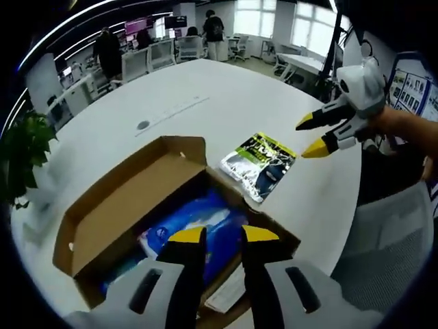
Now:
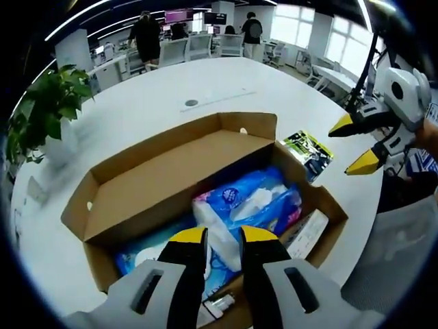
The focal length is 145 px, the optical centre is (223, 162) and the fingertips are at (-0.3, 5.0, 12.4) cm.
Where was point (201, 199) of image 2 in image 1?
[142, 237]
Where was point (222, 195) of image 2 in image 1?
[156, 234]
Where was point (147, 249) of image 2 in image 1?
[121, 277]
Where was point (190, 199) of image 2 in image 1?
[135, 237]
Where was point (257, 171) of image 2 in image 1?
[195, 199]
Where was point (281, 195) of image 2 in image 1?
[213, 228]
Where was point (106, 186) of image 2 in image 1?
[81, 225]
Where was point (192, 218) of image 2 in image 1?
[143, 252]
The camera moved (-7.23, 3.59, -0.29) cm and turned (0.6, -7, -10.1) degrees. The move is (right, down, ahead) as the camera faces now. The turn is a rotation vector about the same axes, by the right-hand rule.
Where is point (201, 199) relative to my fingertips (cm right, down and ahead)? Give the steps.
Match in image 1: (142, 237)
Lens distortion: too large to triangulate
Depth ≈ 15.7 cm
Right of the camera ≈ -2.5 cm
Down from the camera ≈ 4.1 cm
Offset = (right, down, depth) − fingertips = (-2.5, 4.1, 15.7) − (-0.3, 5.0, 12.4) = (-2.2, -0.9, 3.3) cm
Between the fingers? no
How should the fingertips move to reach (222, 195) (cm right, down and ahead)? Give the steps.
Match in image 1: (156, 234)
Lens distortion: too large to triangulate
Depth ≈ 15.0 cm
Right of the camera = (x − centre x) × depth / focal length = (222 − 223) × 15.0 / 145 = -0.1 cm
Down from the camera = (y − centre y) × depth / focal length = (195 − 162) × 15.0 / 145 = 3.4 cm
Offset = (right, down, depth) − fingertips = (-0.1, 3.4, 15.0) − (-0.3, 5.0, 12.4) = (0.2, -1.6, 2.6) cm
Between the fingers? no
